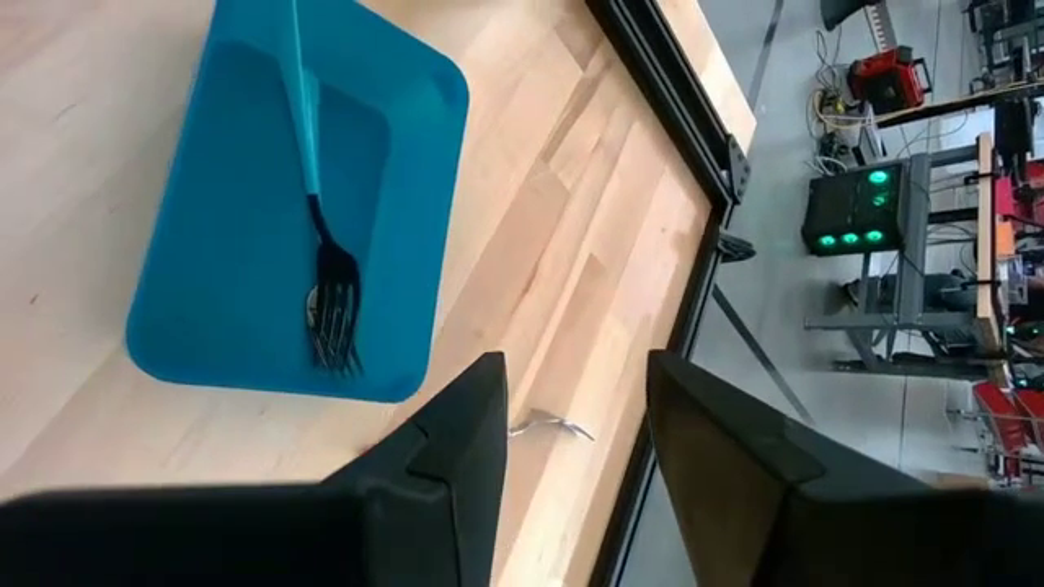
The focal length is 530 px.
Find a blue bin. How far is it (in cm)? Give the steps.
Position in the image: (245, 212)
Edge pixels: (170, 177), (449, 220)
Span in pixels = sqrt((449 - 170)**2 + (220 - 177)**2) = 282 px
Actual span ~ 13.5 cm
Distance = focal length * actual span / span in pixels = 530 * 13.5 / 282 = 25.4 cm
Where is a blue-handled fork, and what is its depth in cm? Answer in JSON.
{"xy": [318, 212], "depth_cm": 26.2}
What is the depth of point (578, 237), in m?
0.454
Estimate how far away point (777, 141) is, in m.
3.033
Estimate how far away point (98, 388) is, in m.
0.228
